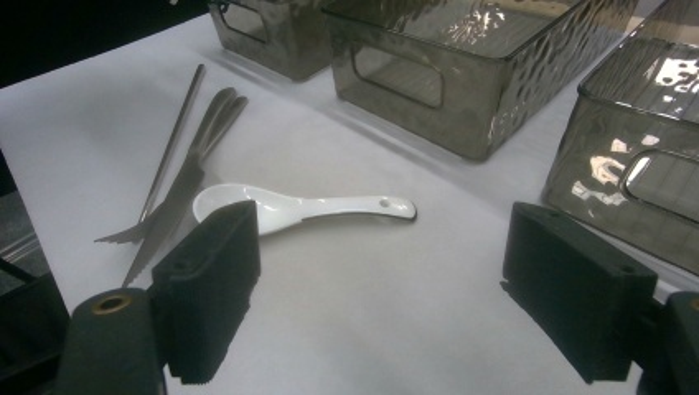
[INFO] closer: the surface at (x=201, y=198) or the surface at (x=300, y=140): The surface at (x=201, y=198).
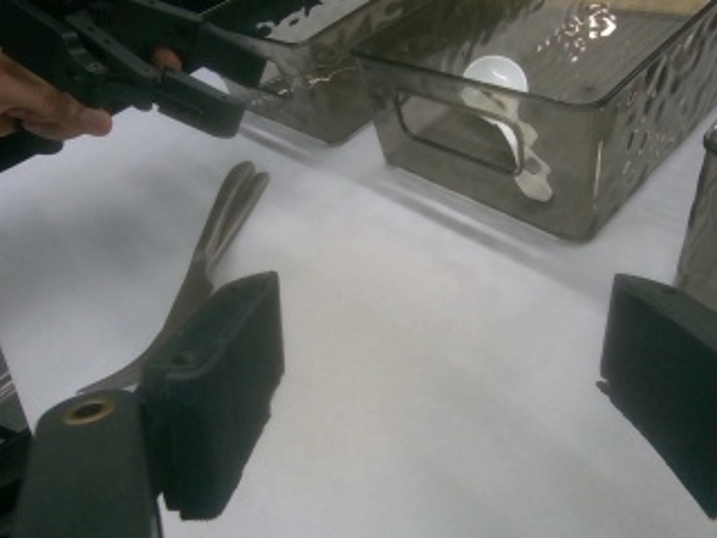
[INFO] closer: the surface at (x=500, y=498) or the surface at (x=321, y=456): The surface at (x=500, y=498).
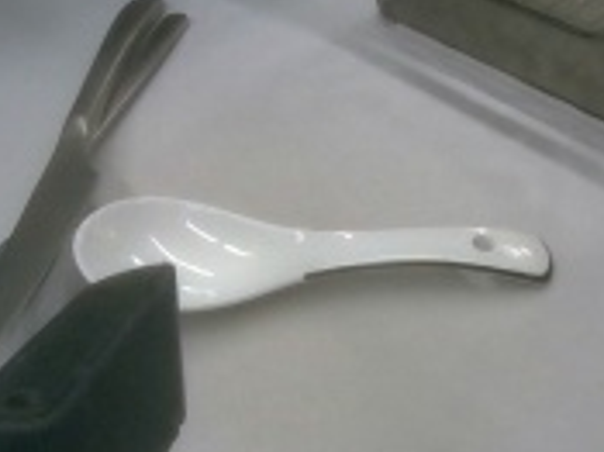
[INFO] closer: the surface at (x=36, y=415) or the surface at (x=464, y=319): The surface at (x=36, y=415).
